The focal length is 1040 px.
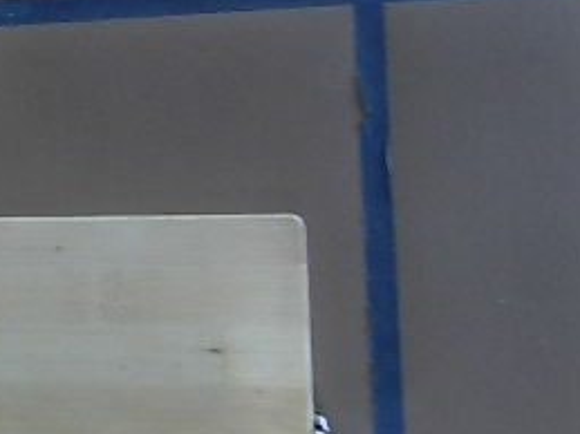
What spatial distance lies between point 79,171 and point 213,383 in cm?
8.6

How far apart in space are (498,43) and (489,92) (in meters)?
0.017

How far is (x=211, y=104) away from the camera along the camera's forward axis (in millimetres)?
354

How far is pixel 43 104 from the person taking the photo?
354mm

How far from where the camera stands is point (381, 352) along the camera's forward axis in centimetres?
35.6

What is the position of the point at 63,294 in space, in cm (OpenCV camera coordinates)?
(-7.6, 2.6, 34.3)

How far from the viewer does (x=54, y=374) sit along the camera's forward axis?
0.343 meters

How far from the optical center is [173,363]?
13.54 inches

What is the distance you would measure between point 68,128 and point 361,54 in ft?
0.340

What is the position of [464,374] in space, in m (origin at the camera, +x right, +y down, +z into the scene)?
(0.056, 0.051, 0.357)

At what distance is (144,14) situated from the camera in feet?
1.160

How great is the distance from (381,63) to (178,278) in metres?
0.099

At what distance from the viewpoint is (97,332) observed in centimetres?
34.3

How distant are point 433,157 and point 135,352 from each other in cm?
11.8

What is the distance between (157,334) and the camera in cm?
34.4

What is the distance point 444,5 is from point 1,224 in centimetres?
16.7

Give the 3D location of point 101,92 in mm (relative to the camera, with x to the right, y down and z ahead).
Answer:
(-65, -43, 354)

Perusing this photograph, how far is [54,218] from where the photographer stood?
344 mm
